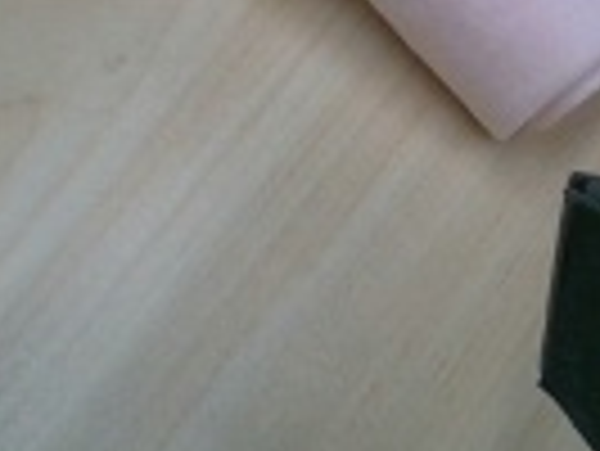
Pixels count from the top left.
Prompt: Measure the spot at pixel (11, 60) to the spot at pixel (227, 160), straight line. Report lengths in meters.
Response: approx. 0.037 meters

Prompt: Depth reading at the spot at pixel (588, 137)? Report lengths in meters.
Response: approx. 0.166 meters

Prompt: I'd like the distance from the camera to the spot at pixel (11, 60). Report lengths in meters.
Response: approx. 0.147 meters

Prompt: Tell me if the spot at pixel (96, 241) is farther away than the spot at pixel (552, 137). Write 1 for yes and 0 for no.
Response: 0

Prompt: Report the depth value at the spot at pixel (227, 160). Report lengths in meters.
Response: approx. 0.148 meters

